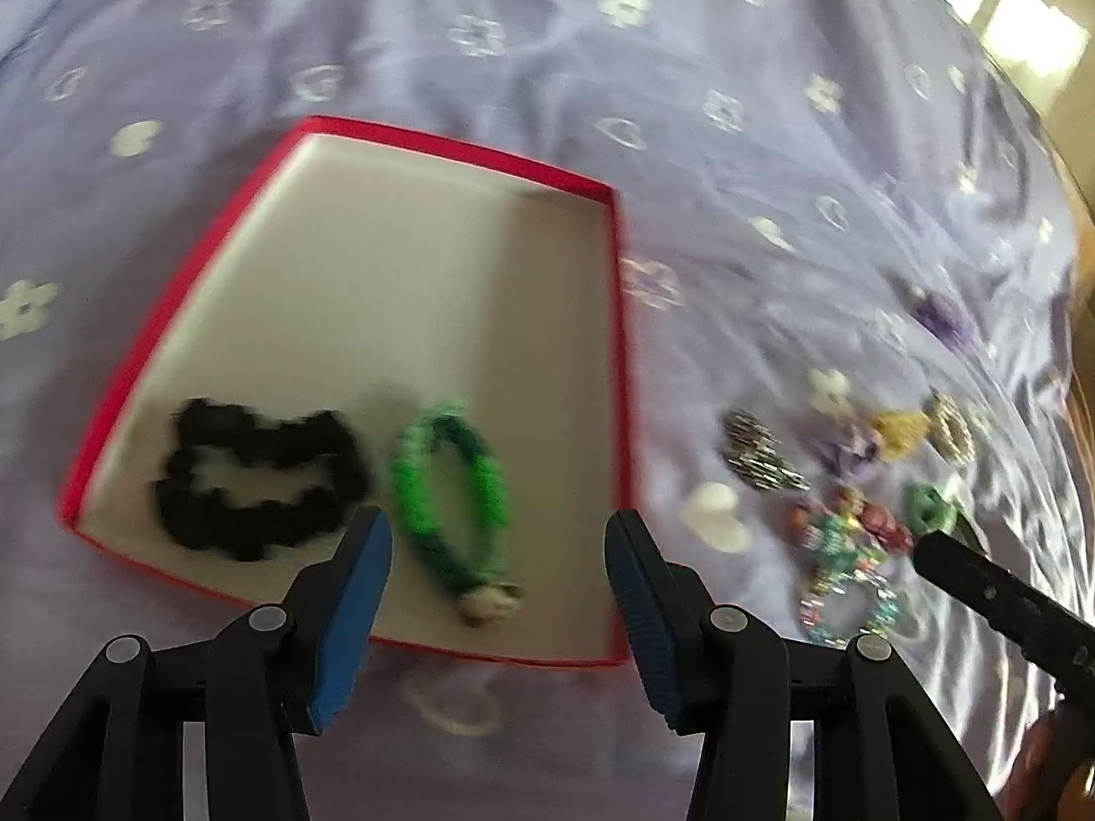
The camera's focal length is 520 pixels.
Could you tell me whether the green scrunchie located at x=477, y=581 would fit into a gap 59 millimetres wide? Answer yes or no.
Yes.
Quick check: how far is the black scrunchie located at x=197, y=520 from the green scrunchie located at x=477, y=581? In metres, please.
0.105 metres.
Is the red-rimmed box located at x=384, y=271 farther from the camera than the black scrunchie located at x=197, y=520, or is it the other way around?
The red-rimmed box.
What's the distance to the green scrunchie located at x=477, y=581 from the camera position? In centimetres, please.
17.9 centimetres.
